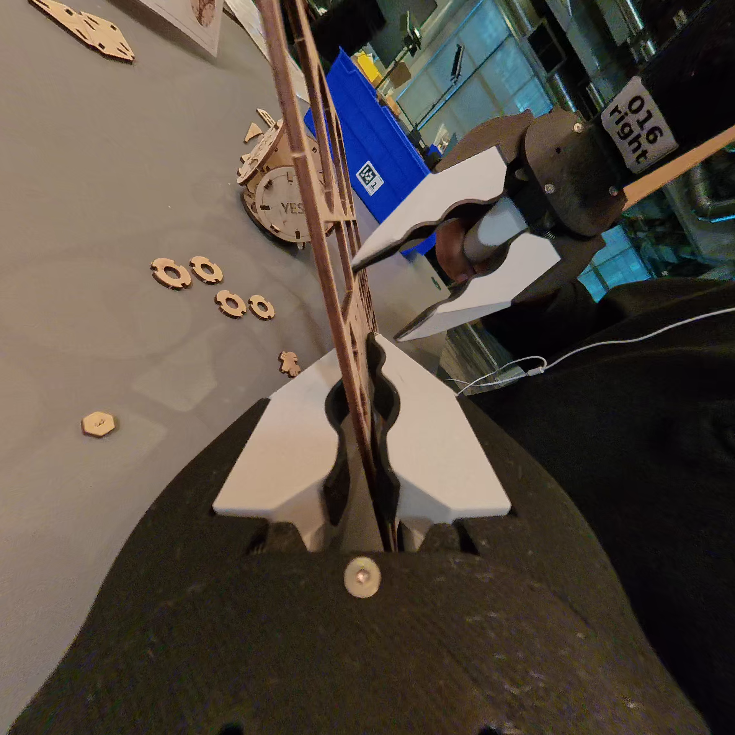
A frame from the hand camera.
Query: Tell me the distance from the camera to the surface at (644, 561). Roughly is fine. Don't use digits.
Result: fifteen centimetres
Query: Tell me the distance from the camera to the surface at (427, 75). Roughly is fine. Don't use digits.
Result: four hundred ninety-one centimetres
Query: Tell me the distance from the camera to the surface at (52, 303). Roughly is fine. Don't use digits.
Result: eleven centimetres
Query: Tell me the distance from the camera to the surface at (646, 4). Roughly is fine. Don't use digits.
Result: two hundred ninety-two centimetres
